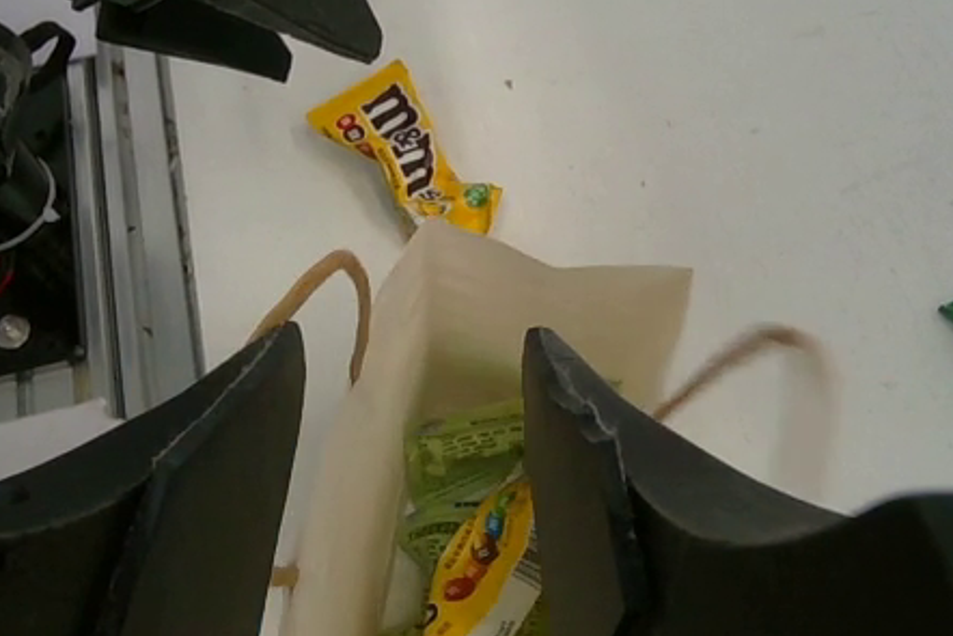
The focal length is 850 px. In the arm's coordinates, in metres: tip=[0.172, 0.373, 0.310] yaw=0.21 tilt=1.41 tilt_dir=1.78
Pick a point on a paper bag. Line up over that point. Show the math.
Paper bag: at (458, 305)
Where the gripper would land: (430, 573)
Error right in the image ≈ 0.010 m
Error up in the image ≈ 0.066 m
Image right, in the arm's axes = (cos(yaw), sin(yaw)) = (cos(0.21), sin(0.21)) = (0.978, 0.208)
Image up, in the arm's axes = (-sin(yaw), cos(yaw)) = (-0.208, 0.978)
Move = error right × image right + error up × image up = 0.010 × (0.978, 0.208) + 0.066 × (-0.208, 0.978) = (-0.004, 0.067) m
Target = tip + move = (0.172, 0.373) + (-0.004, 0.067) = (0.168, 0.440) m
Length of the move = √((-0.004)² + 0.067²) = 0.067 m
Lined up before the move (within 0.02 m)? 0.067 ≥ 0.02, so no
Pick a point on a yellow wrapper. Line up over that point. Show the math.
Yellow wrapper: at (382, 121)
Where the gripper would land: (430, 573)
Error right in the image ≈ -0.032 m
Error up in the image ≈ 0.242 m
Image right, in the arm's axes = (cos(yaw), sin(yaw)) = (cos(0.21), sin(0.21)) = (0.978, 0.208)
Image up, in the arm's axes = (-sin(yaw), cos(yaw)) = (-0.208, 0.978)
Move = error right × image right + error up × image up = -0.032 × (0.978, 0.208) + 0.242 × (-0.208, 0.978) = (-0.082, 0.230) m
Target = tip + move = (0.172, 0.373) + (-0.082, 0.230) = (0.090, 0.603) m
Length of the move = √((-0.082)² + 0.230²) = 0.244 m
Lined up before the move (within 0.02 m)? 0.244 ≥ 0.02, so no
